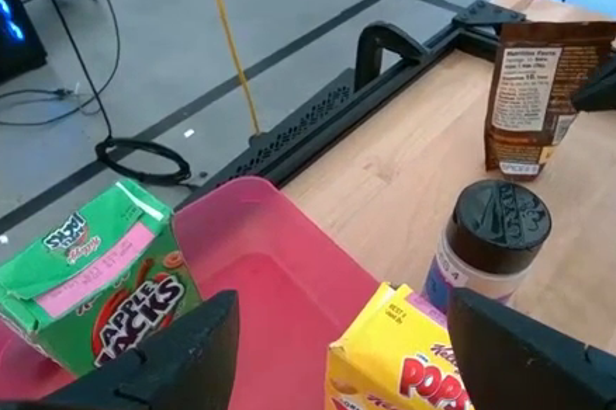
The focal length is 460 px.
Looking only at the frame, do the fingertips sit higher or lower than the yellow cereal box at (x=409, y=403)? higher
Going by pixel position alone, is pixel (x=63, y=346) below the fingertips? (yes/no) yes
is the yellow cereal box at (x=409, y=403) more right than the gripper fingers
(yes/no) yes
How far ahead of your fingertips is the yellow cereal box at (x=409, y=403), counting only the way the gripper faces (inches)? 1
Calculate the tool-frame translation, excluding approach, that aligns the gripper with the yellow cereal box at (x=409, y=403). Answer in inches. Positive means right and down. 1, 2
